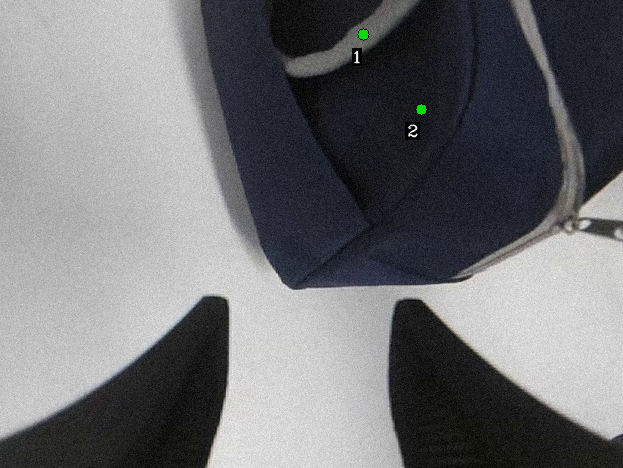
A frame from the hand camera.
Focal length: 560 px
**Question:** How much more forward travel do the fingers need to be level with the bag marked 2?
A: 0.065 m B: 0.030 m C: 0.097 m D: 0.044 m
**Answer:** C: 0.097 m

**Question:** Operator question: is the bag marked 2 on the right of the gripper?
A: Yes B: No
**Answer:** A: Yes

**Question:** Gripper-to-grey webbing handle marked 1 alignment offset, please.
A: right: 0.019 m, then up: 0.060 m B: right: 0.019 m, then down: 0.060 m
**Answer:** A: right: 0.019 m, then up: 0.060 m

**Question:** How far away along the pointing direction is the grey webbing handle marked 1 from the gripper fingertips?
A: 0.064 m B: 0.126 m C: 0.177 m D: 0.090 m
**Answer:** B: 0.126 m

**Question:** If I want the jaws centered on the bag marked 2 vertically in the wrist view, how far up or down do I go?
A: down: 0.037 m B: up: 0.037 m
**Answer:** B: up: 0.037 m

